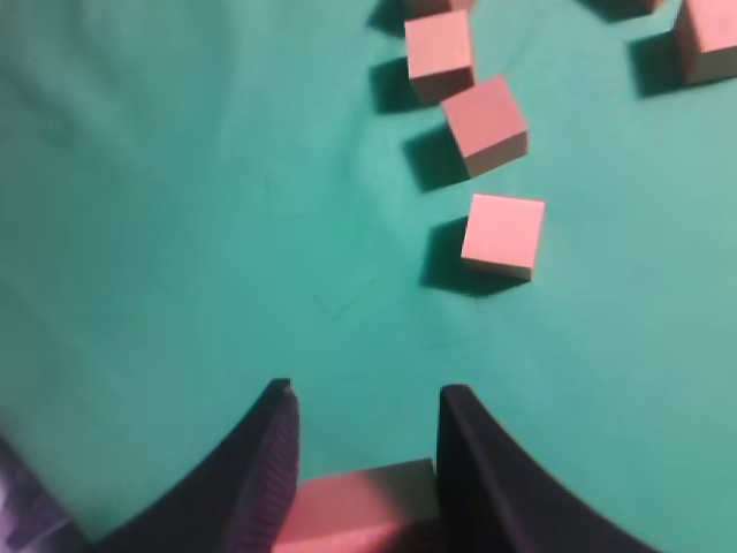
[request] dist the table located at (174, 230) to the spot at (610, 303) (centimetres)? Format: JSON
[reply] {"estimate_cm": 22.7}
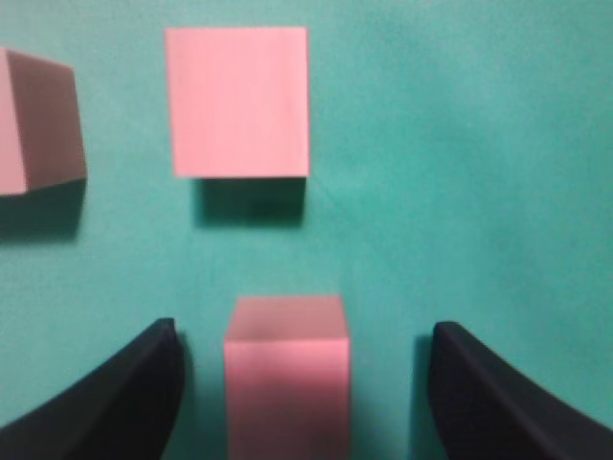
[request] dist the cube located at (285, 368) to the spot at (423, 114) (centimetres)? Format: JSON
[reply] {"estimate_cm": 7.2}
